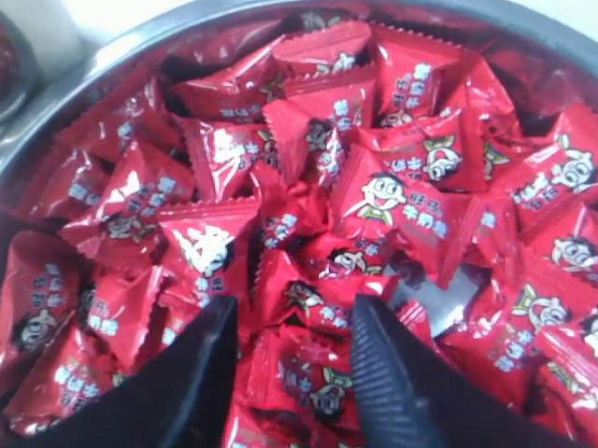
(1) Find the depth of the spot at pixel [438, 395]. Measure in meters. Format: JSON
Solution: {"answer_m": 0.073}
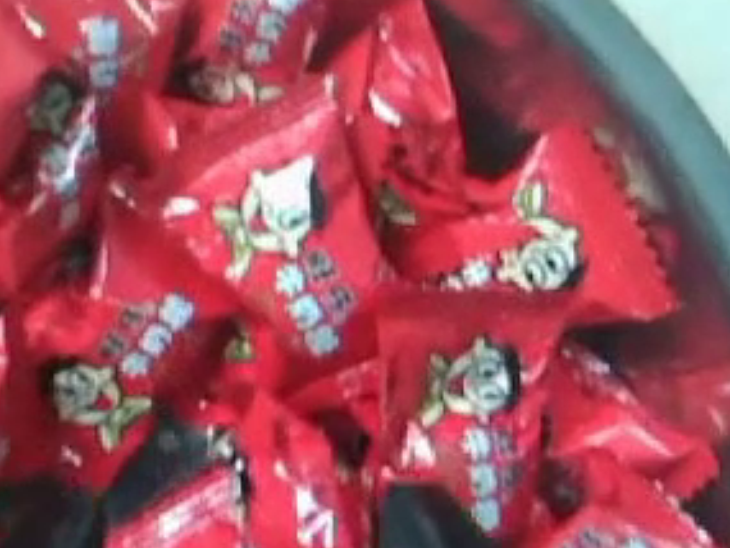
(2) Find the depth of the spot at pixel [283, 485]. Measure in meters. Format: JSON
Solution: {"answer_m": 0.169}
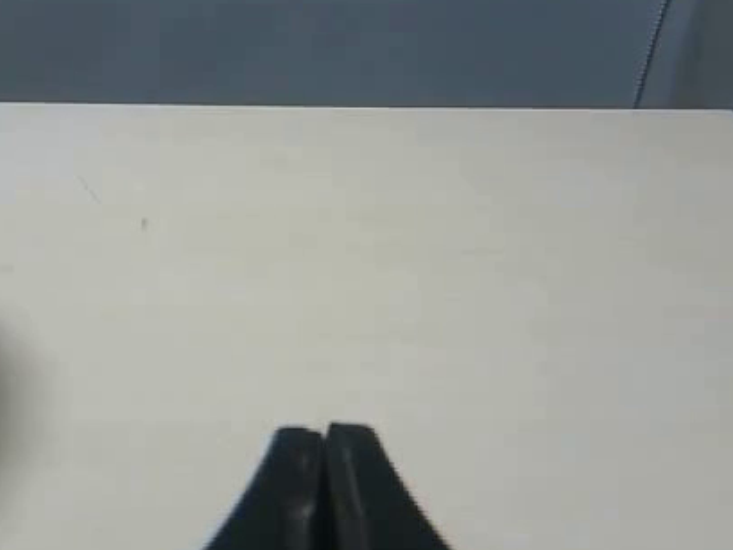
(3) Find the depth of the spot at pixel [260, 317]. Measure in meters. Format: JSON
Solution: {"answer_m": 0.447}
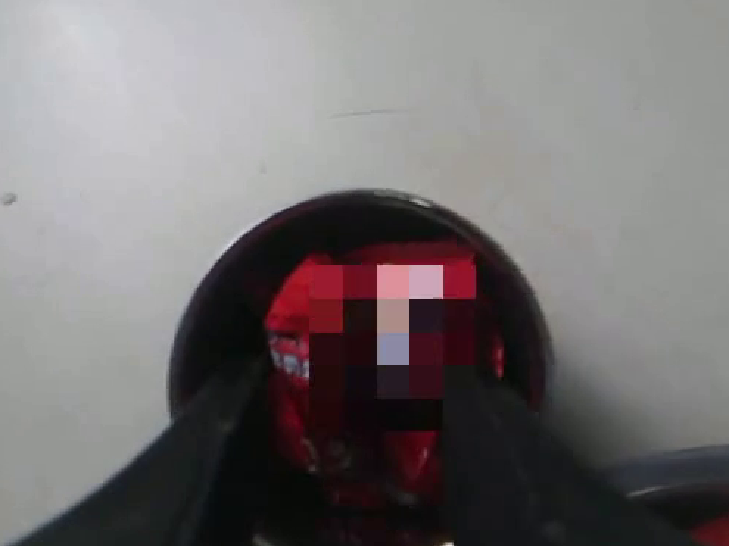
(4) Find the depth of the spot at pixel [700, 262]. Measure in meters. Format: JSON
Solution: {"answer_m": 0.201}
